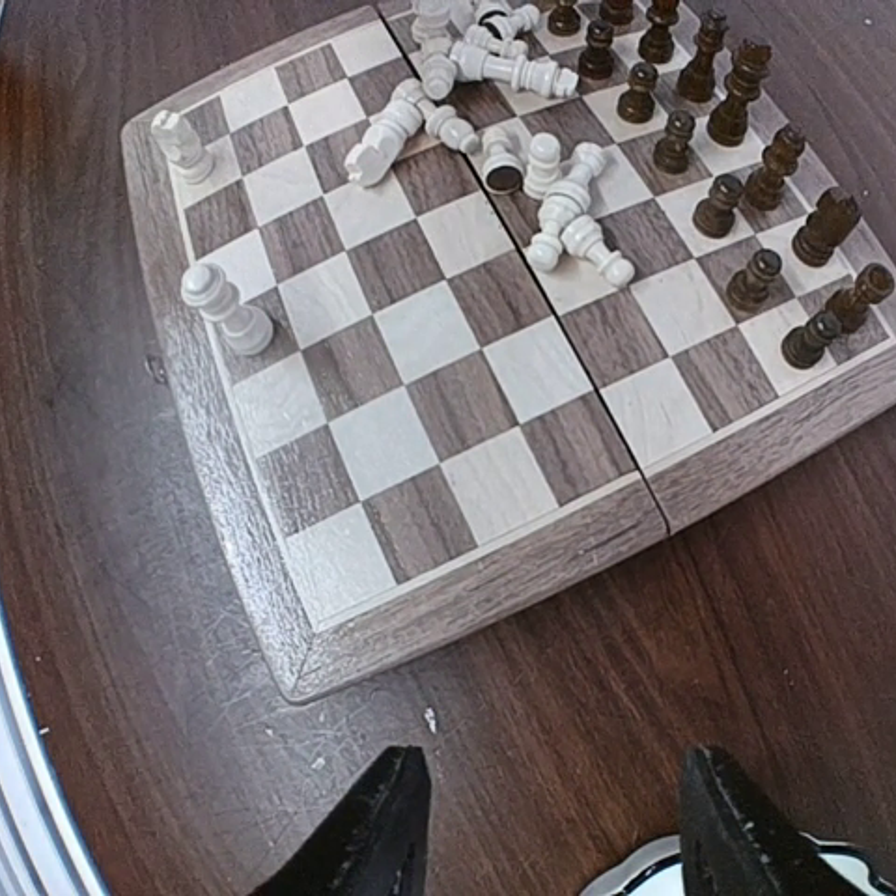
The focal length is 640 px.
how far forward must the claw go to be level with the white pawn seen at x=245, y=327
Approx. 5.5 inches

how far forward must the claw go to be level with the board seen at x=462, y=430
Approx. 5.2 inches

how far forward must the claw go to be level with the cream-white turned pawn seen at x=581, y=238
Approx. 6.3 inches

how much to nudge the hand left or right for the cream-white turned pawn seen at x=581, y=238
Right: 0.4 inches

Which direction and how far sideways to align the fingertips with the white pawn seen at x=245, y=327?
Left: 4.2 inches

